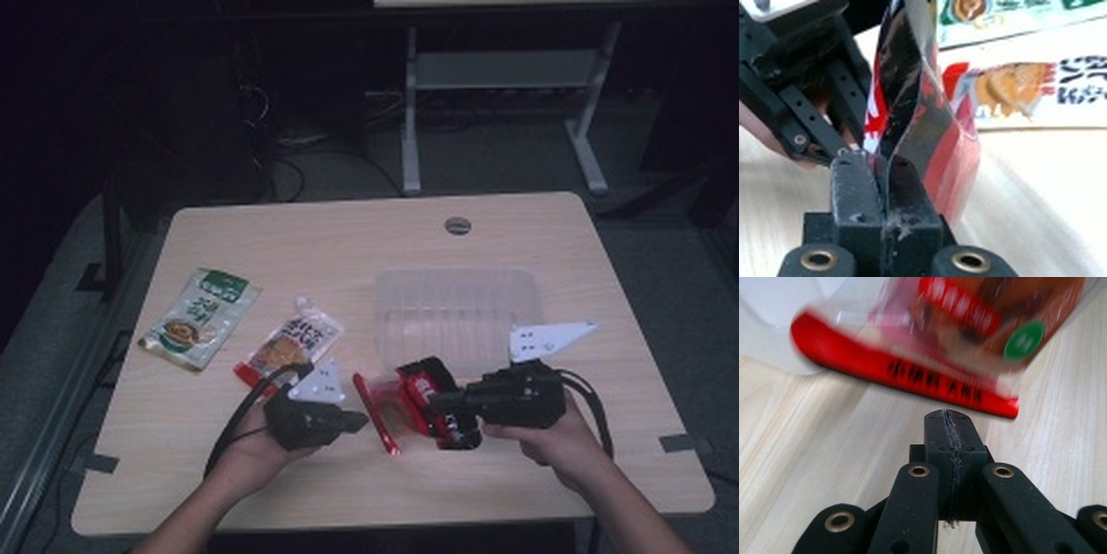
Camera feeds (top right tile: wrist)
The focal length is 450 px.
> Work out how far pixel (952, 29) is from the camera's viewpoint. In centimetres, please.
48.5 cm
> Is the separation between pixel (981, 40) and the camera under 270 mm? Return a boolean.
false
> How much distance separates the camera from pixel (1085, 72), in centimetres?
35.4 cm
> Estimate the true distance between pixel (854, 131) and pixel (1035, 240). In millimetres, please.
116 mm
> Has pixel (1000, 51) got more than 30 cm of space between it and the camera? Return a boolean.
true
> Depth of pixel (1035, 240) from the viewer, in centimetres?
26.5 cm
